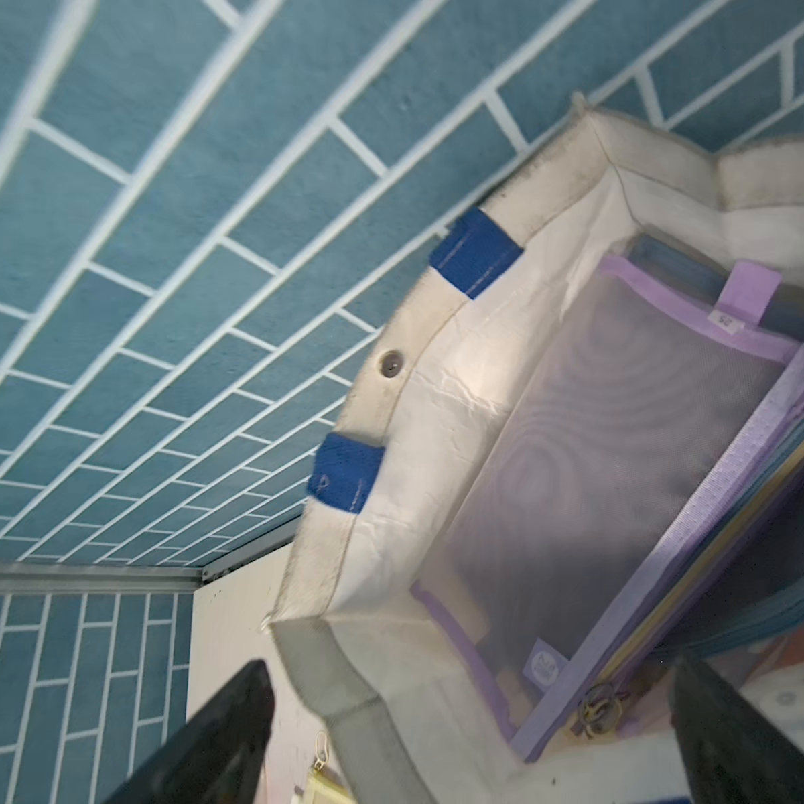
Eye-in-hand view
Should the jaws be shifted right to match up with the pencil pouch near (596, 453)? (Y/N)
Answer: Y
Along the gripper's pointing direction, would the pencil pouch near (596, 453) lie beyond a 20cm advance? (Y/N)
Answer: N
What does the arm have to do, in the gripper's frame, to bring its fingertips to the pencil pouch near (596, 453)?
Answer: 7.1cm to the right / 3.6cm down / 14.4cm forward
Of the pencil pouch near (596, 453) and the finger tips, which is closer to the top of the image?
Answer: the pencil pouch near (596, 453)
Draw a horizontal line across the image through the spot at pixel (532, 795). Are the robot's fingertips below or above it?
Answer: above
